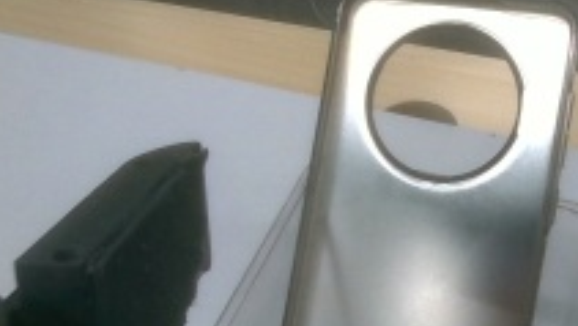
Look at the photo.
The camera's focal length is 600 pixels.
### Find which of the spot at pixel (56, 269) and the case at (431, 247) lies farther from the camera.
case at (431, 247)

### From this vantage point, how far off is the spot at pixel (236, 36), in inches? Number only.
17.7

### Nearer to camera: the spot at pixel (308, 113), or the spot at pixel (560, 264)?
spot at pixel (560, 264)

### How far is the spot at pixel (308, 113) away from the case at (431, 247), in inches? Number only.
6.6

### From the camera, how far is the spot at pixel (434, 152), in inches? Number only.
12.0

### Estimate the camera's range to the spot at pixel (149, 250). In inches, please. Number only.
3.2

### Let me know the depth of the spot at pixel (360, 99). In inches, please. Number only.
8.0

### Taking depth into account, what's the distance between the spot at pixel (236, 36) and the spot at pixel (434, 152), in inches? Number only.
8.0

